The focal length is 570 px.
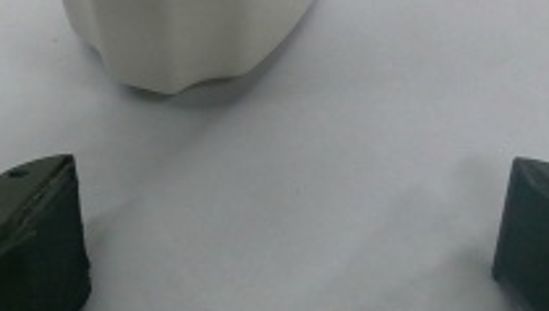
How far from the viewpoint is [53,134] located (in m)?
0.12

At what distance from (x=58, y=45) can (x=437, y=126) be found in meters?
0.09

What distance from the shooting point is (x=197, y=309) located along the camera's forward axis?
100 mm

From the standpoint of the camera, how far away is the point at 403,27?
0.14 metres

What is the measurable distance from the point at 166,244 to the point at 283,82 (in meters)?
0.04

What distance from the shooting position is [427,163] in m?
0.12

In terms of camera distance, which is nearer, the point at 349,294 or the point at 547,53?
the point at 349,294

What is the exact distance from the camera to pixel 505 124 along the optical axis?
12.3 cm

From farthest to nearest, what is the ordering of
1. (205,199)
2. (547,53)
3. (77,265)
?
(547,53) → (205,199) → (77,265)

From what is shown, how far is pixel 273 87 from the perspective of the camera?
12.4 centimetres

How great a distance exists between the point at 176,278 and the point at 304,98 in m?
0.05

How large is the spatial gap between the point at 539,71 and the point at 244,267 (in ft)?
0.26

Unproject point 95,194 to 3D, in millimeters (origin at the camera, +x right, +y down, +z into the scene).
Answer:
(-35, 8, 110)

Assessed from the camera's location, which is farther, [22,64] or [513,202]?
[22,64]

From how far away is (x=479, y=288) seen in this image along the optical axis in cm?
10.4

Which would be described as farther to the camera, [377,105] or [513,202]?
[377,105]

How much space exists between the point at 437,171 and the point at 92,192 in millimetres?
69

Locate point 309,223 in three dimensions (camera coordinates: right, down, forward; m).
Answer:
(0.007, 0.013, 0.109)

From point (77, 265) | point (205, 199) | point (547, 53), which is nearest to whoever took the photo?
point (77, 265)

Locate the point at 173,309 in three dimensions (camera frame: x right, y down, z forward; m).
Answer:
(-0.018, 0.028, 0.099)

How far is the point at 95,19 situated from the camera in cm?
10.5

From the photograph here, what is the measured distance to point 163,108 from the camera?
0.395 feet
